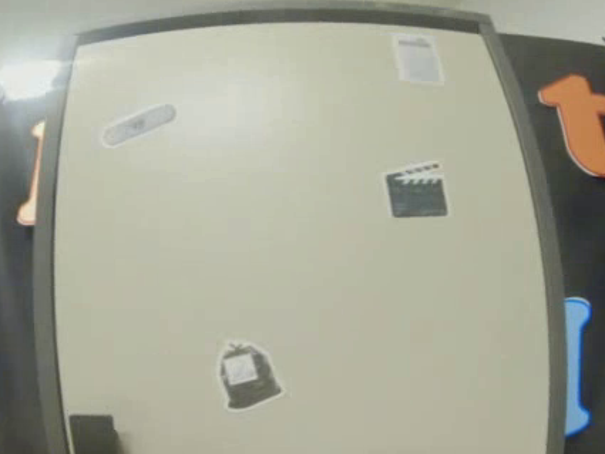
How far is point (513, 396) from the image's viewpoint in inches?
10.82

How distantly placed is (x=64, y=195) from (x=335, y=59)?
232mm

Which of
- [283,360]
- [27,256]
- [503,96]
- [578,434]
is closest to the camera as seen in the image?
[283,360]

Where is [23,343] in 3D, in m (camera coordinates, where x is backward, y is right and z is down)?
(-0.788, -0.561, 0.242)

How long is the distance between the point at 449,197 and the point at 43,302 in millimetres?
291

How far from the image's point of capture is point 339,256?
29.8 centimetres

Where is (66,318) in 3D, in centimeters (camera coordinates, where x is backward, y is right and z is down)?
(-27.8, -15.8, 6.4)

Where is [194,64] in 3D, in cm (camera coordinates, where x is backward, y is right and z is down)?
(-34.1, -8.1, -15.0)

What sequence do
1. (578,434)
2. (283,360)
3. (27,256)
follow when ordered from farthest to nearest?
(27,256) → (578,434) → (283,360)

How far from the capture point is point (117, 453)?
0.24 metres

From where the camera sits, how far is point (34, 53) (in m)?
1.89

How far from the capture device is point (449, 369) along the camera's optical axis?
0.28 meters

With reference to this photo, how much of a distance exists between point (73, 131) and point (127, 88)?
0.183ft

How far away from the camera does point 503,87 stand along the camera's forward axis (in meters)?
0.35

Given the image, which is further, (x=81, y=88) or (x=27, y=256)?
(x=27, y=256)

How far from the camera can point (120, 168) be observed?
313 mm

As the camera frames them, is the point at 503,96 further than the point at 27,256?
No

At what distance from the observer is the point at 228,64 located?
13.44 inches

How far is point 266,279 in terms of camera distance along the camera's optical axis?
29.2 cm

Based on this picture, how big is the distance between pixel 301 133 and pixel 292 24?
12.3cm

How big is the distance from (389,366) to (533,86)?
0.72 meters

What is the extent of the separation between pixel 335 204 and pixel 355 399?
0.14 m

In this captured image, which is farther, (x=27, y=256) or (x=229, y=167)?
(x=27, y=256)
